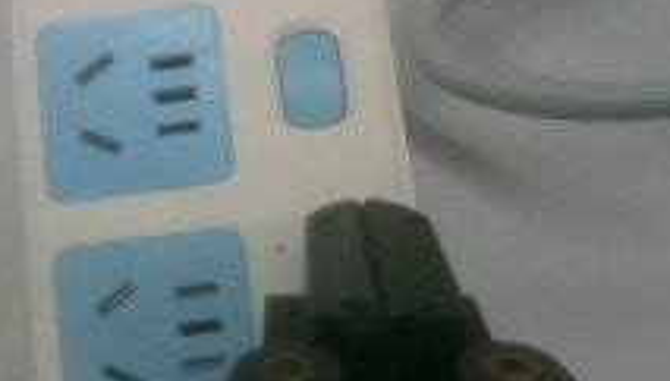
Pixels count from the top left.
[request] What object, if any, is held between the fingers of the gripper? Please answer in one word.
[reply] Nothing
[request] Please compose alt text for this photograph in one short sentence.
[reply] A dark robotic gripper is positioned over a white power strip with blue sockets.
[request] Not the pixel distance, the real one: how far is the blue rocker switch at (312, 73) from the small red light at (281, 250)?
[reply] Looks like 1.3 inches.
[request] From this vantage point, how far off is the blue rocker switch at (312, 73)?
[reply] 4.9 inches or so.
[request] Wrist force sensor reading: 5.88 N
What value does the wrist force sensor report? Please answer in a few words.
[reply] 5.88 N
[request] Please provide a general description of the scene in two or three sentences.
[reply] A white power strip with blue socket panels and a blue switch lies on a plain grey surface. A dark robotic gripper with its fingers closed extends into view from the bottom of the image. A thick grey cable curves across the upper right.
